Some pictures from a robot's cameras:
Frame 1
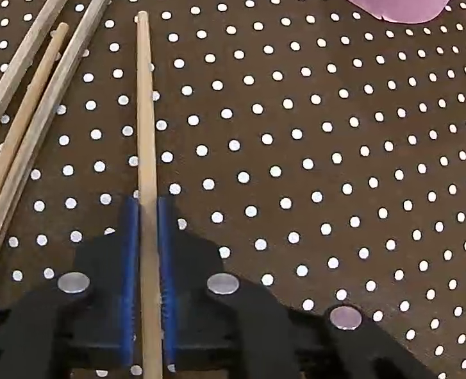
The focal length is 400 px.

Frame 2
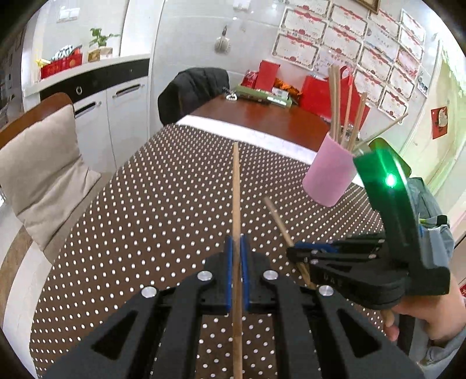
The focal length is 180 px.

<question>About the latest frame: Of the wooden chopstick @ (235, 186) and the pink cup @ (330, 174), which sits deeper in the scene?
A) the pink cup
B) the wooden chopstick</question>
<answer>A</answer>
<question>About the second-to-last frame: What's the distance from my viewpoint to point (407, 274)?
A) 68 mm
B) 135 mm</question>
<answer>B</answer>
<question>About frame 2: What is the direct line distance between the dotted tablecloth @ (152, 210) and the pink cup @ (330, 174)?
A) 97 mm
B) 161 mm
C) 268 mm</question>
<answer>C</answer>
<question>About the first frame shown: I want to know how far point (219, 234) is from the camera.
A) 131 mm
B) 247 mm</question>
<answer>A</answer>
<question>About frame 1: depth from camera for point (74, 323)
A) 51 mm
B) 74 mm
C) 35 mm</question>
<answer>B</answer>
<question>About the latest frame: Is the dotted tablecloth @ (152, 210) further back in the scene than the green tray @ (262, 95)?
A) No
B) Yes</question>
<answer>A</answer>
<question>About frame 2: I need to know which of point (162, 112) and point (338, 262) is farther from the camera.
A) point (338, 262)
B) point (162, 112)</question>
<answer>B</answer>
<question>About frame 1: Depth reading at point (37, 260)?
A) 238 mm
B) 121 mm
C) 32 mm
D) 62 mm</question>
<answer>B</answer>
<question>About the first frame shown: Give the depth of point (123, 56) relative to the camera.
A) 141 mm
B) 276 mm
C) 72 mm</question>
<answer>A</answer>
